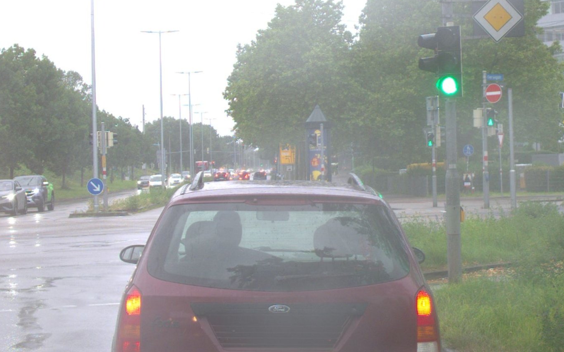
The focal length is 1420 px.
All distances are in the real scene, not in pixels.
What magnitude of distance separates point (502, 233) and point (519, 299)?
793cm

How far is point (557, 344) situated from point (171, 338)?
3.95 meters

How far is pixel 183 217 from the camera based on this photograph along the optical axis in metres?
6.51

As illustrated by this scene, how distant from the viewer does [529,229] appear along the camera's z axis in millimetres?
21622

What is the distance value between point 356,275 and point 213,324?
27.2 inches

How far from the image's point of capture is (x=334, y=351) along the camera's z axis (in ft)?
21.0

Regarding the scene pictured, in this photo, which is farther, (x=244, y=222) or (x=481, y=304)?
(x=481, y=304)

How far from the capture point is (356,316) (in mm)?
6441

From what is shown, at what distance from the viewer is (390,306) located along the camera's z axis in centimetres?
649

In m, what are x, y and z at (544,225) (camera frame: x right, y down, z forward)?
(4.00, 0.75, 21.73)

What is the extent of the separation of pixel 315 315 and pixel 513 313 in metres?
5.60

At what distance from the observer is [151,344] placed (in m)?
6.43

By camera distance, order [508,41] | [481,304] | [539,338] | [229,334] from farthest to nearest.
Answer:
[508,41]
[481,304]
[539,338]
[229,334]

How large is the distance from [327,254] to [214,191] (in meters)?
0.59

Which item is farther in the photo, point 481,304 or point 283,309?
point 481,304

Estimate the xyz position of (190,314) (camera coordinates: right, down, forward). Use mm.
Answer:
(-412, 621, 6417)

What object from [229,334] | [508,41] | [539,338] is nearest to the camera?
[229,334]

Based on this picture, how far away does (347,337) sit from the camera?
21.1 ft

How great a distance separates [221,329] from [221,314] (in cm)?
7

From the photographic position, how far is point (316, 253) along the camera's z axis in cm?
648

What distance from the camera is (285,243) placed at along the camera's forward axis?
21.2ft

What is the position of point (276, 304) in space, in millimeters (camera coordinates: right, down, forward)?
(-26, 583, 6478)

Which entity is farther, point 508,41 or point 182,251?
point 508,41
